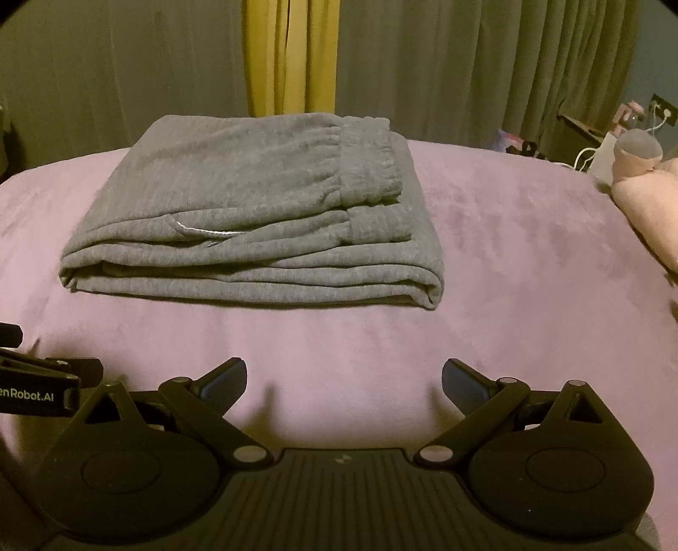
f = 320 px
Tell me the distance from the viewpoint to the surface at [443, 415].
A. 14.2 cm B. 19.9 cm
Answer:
B. 19.9 cm
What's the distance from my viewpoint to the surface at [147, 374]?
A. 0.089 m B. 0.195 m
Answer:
B. 0.195 m
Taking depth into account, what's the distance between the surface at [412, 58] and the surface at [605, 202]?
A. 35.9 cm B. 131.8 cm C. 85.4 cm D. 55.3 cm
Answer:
C. 85.4 cm
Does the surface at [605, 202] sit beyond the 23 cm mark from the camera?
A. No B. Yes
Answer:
B. Yes
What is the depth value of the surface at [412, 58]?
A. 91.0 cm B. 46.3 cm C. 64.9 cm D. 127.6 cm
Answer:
A. 91.0 cm
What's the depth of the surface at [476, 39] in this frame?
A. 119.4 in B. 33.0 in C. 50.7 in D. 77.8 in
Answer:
B. 33.0 in
